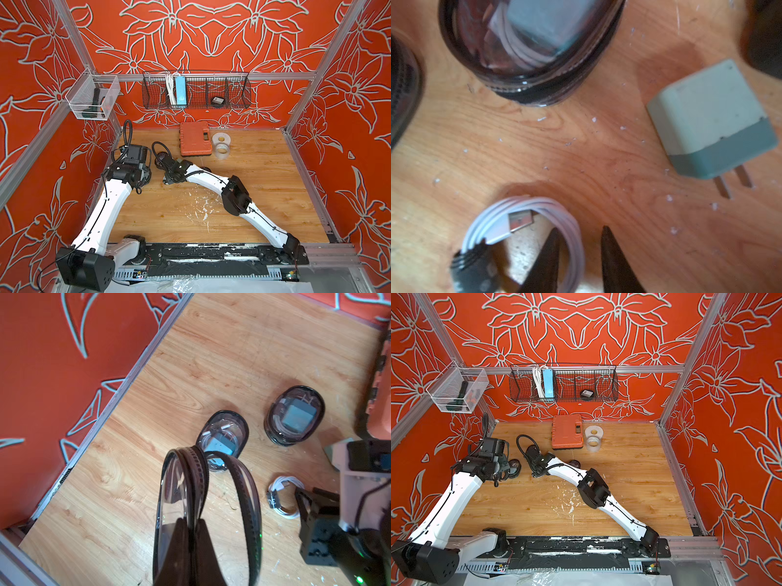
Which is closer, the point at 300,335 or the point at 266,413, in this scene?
the point at 266,413

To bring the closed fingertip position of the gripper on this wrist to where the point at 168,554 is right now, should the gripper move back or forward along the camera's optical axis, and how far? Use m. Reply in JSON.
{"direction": "back", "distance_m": 0.027}

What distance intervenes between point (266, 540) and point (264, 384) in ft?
0.886

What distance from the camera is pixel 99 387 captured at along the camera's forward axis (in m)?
0.368

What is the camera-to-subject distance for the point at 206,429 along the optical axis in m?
0.295

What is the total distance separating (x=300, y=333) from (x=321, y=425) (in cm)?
19.0

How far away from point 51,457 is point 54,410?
0.339ft

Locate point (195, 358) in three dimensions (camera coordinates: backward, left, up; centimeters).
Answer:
(-36.2, 0.1, 16.9)

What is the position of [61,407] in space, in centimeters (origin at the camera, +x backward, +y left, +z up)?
(-31.7, 26.1, 6.0)

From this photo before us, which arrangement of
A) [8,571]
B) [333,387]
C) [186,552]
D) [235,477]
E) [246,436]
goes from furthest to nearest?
[8,571] > [333,387] > [246,436] > [235,477] > [186,552]

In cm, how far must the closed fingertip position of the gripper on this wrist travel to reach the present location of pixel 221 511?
21.9

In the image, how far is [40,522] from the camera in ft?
1.117

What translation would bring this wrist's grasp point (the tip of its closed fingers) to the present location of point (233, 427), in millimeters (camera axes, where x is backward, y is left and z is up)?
(-192, -68, 67)

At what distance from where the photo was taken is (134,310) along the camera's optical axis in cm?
35.5

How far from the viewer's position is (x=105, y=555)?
0.312m

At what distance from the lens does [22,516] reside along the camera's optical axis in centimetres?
35.2

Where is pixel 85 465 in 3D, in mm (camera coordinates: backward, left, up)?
(-350, 234, -51)

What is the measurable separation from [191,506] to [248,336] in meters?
0.382

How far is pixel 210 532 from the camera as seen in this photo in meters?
0.294

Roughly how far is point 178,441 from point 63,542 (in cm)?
29.4

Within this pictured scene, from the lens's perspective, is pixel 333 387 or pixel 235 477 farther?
pixel 333 387

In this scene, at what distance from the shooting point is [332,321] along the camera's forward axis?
337 millimetres

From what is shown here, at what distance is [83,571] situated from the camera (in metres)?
0.312

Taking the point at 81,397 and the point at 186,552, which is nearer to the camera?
the point at 186,552

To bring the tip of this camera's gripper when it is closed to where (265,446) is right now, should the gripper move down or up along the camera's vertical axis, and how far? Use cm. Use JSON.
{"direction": "up", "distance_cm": 3.6}

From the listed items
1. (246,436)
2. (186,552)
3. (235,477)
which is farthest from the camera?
(246,436)

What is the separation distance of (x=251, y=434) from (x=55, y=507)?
0.423 meters
